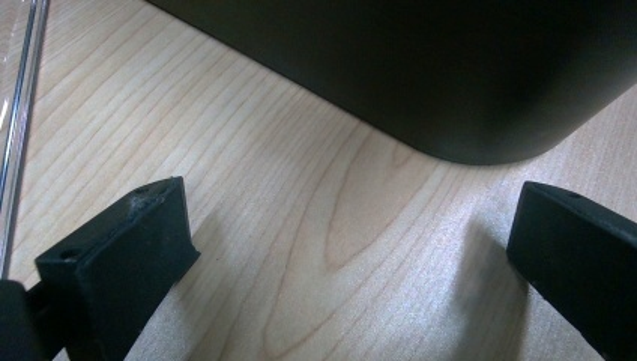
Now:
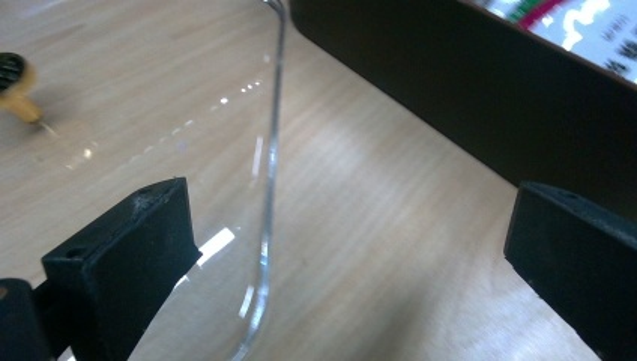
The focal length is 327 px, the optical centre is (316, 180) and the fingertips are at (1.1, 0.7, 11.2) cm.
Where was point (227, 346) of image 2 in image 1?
out of view
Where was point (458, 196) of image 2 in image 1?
[284, 143]
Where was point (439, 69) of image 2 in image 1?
out of view
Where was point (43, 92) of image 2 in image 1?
out of view
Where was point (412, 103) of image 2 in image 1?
[226, 35]
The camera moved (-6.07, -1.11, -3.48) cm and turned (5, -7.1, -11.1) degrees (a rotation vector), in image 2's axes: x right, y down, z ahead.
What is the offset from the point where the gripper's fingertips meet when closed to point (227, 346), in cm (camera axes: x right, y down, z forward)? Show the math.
In image 1: out of view, so can't triangulate
Estimated depth ~ 11.8 cm
Right of the camera = (x - centre x) * depth / focal length = (227 - 316) * 11.8 / 327 = -3.2 cm
Down from the camera = (y - centre y) * depth / focal length = (346 - 180) * 11.8 / 327 = 6.0 cm
From the fingertips = (right, down, depth) - fingertips = (-3.2, 6.0, 11.8) - (1.1, 0.7, 11.2) = (-4.3, 5.3, 0.6) cm
Between the fingers? no
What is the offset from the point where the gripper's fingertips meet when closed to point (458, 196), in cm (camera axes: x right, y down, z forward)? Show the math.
In image 1: (284, 143)
Lens distortion: small
Corrected for the turn = (284, 143) rotated by (-5, 7.1, 11.1) degrees = (329, 170)
Disparity in x = 329 - 458 = -129 px
Pixels from centre = 329 - 316 = 13 px
Depth = (focal length * move right - pixels from centre * move ahead) / disparity = (327 * (-6.07) - 13 * (-3.48)) / (-129) = (-1984.89 - (-45.24)) / (-129) = -1939.65 / (-129) = 15.0 cm
Right of the camera = (x - centre x) * depth / focal length = (458 - 316) * 15.0 / 327 = 6.5 cm
Down from the camera = (y - centre y) * depth / focal length = (196 - 180) * 15.0 / 327 = 0.7 cm
From the fingertips = (right, down, depth) - fingertips = (6.5, 0.7, 15.0) - (1.1, 0.7, 11.2) = (5.4, 0.0, 3.8) cm
Between the fingers? no
